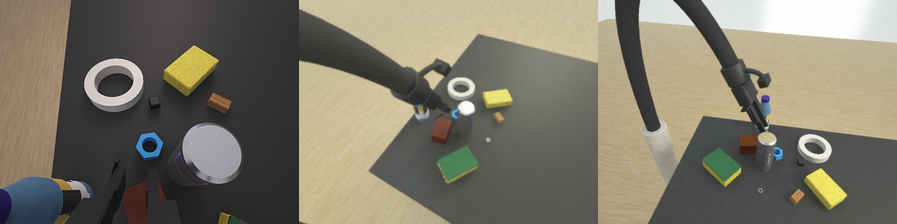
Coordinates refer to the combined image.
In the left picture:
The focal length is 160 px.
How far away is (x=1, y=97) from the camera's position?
1291 mm

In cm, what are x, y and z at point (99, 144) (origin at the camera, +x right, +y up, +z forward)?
(-8.6, -5.6, 27.0)

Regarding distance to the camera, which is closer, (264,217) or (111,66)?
(264,217)

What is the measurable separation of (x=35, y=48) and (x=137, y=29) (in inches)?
64.18

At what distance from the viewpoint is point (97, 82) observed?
317mm

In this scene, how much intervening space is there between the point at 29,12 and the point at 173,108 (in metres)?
2.368

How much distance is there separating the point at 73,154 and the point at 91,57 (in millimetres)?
221

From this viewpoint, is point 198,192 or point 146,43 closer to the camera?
point 198,192

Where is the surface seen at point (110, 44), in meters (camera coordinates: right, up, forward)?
(-0.094, 0.163, 0.379)

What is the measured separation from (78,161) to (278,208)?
31.4 centimetres

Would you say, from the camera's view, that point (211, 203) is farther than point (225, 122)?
No

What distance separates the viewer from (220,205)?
231 millimetres

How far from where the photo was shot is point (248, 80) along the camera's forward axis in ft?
1.094

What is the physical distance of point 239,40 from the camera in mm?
389

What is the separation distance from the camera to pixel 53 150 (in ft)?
3.613

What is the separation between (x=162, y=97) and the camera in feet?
1.028

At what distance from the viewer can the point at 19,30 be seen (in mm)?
1657
